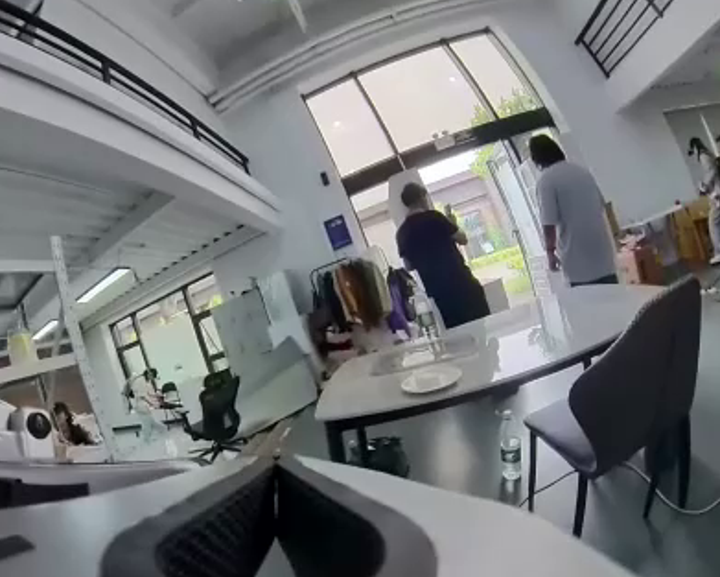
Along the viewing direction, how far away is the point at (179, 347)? The depth is 425 cm.
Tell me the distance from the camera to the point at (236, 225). I'd estimate 385 cm.
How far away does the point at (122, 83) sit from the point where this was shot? The camera is 162 cm from the point at (122, 83).
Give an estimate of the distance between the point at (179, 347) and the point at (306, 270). About 285 cm.
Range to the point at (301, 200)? I'd say 398 cm.
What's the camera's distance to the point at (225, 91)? Close to 353 cm.
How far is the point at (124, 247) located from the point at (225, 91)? 288 cm or so.
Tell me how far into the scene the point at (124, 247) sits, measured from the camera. Its depth is about 270 cm.
